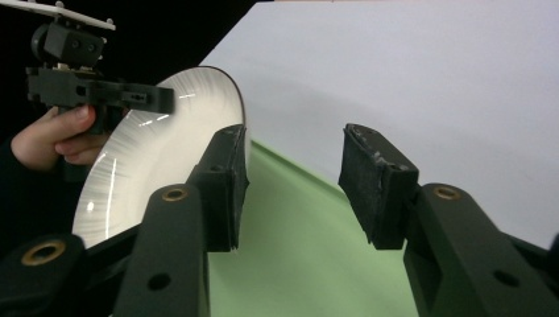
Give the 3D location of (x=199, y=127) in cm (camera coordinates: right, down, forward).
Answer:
(-6.8, -2.6, 24.6)

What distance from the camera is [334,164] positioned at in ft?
0.818

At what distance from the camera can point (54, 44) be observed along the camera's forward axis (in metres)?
0.253

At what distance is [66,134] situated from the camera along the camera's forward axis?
26.1 cm

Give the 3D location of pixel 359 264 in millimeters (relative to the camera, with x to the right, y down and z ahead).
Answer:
(54, 71, 191)

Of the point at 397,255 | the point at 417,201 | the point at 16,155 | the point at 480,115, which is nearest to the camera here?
the point at 417,201

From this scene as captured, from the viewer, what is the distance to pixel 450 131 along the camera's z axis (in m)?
0.211

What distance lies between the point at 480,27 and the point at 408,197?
25.0cm

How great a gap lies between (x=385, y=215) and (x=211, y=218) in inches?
1.97

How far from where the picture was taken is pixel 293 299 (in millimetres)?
201

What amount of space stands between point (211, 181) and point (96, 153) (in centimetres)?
26.7

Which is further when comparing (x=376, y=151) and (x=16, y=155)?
(x=16, y=155)

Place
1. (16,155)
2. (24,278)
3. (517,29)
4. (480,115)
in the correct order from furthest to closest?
(16,155) → (517,29) → (480,115) → (24,278)

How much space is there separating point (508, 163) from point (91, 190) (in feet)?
1.076

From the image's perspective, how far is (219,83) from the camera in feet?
0.780

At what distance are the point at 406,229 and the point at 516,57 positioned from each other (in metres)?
0.219

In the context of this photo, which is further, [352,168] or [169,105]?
[169,105]

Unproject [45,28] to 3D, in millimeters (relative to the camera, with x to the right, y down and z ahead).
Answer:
(-208, -116, 254)

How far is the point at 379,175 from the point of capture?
0.271ft

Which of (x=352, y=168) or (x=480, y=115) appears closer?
(x=352, y=168)

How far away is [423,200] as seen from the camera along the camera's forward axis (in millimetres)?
74

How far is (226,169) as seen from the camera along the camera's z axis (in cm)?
7.9

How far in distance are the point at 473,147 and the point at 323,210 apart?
115 mm
